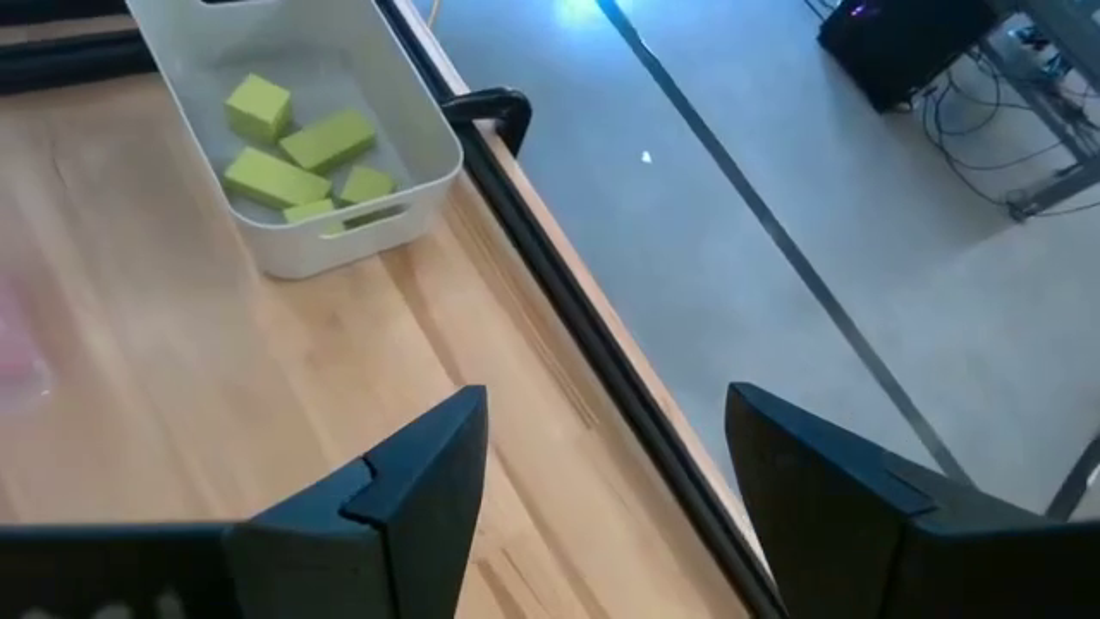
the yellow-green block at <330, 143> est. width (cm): 3.3
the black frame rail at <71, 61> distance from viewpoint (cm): 35.7
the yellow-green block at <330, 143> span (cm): 6.3
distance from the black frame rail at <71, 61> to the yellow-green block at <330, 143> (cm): 16.3
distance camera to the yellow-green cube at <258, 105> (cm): 37.1
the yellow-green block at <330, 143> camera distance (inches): 15.6
